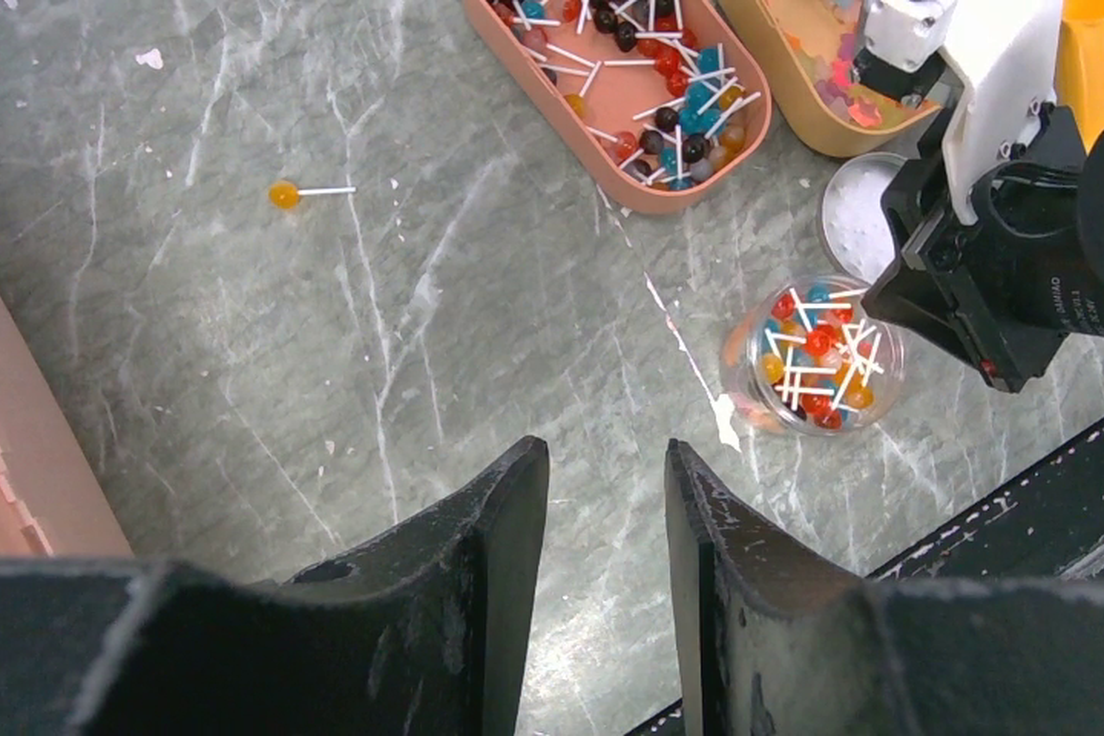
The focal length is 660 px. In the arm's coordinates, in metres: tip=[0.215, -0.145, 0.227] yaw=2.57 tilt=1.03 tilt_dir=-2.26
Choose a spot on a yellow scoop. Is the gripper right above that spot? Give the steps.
Yellow scoop: pixel (1095, 92)
Where the gripper would land: (542, 455)
Offset right in the image ≈ 0.329 m
Offset up in the image ≈ 0.226 m
Image right, in the arm's axes = (cos(yaw), sin(yaw)) = (cos(2.57), sin(2.57)) = (-0.841, 0.541)
Image up, in the arm's axes = (-sin(yaw), cos(yaw)) = (-0.541, -0.841)
Move = offset right × image right + offset up × image up = 0.329 × (-0.841, 0.541) + 0.226 × (-0.541, -0.841) = (-0.399, -0.012) m
Goal = tip + move = (0.215, -0.145) + (-0.399, -0.012) = (-0.184, -0.157) m
Length of the move = √((-0.399)² + (-0.012)²) = 0.399 m
Lined up (within 0.02 m)? 0.399 ≥ 0.02, so no
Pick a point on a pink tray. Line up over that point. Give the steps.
Pink tray: pixel (626, 91)
Where the gripper would land: (542, 455)
Offset right in the image ≈ 0.040 m
Offset up in the image ≈ 0.208 m
Image right, in the arm's axes = (cos(yaw), sin(yaw)) = (cos(2.57), sin(2.57)) = (-0.841, 0.541)
Image up, in the arm's axes = (-sin(yaw), cos(yaw)) = (-0.541, -0.841)
Move = offset right × image right + offset up × image up = 0.040 × (-0.841, 0.541) + 0.208 × (-0.541, -0.841) = (-0.146, -0.153) m
Goal = tip + move = (0.215, -0.145) + (-0.146, -0.153) = (0.069, -0.298) m
Length of the move = √((-0.146)² + (-0.153)²) = 0.211 m
Lined up to begin with (within 0.02 m)? 0.211 ≥ 0.02, so no
